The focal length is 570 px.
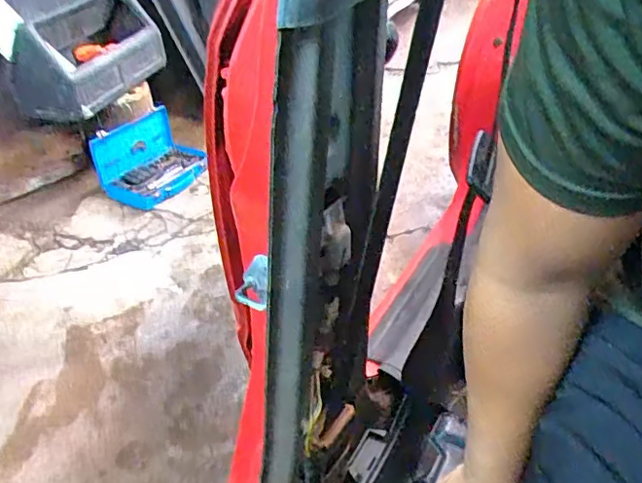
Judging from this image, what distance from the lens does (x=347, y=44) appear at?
16.37 inches

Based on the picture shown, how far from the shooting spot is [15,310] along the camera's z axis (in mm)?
1340

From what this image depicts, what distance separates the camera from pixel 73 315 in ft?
4.471

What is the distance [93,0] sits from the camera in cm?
158.8

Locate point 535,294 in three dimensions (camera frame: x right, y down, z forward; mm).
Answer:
(150, 37, 395)

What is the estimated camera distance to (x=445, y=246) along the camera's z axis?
1017 millimetres

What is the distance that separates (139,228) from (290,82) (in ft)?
4.054

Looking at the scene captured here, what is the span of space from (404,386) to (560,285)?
1.444 ft

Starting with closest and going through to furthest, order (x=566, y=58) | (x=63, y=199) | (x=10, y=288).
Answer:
(x=566, y=58) < (x=10, y=288) < (x=63, y=199)

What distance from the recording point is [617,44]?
0.734 ft

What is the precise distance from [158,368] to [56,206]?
0.723 m

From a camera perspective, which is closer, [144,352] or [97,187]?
[144,352]

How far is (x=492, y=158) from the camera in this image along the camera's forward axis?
0.488 m

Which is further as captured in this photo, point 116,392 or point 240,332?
point 116,392

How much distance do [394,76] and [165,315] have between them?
0.968 m

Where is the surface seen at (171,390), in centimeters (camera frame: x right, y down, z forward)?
(-29.9, 29.7, 113.1)

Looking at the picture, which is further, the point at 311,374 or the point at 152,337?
the point at 152,337

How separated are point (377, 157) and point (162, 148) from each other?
1.370m

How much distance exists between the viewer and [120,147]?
1.639 m

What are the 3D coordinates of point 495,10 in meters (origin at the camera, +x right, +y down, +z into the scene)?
(0.348, -0.461, 1.128)

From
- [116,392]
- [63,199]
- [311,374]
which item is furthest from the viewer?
[63,199]

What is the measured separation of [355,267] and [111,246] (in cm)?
114.4

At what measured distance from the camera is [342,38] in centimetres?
40.6
